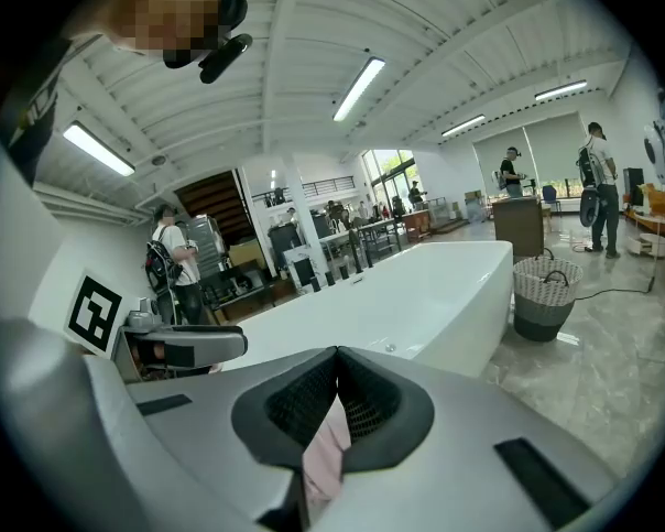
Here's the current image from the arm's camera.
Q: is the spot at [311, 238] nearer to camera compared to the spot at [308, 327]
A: nope
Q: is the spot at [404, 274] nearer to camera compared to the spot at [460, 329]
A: nope
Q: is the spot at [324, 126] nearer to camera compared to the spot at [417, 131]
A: yep
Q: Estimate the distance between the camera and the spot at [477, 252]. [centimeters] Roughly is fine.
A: around 84cm
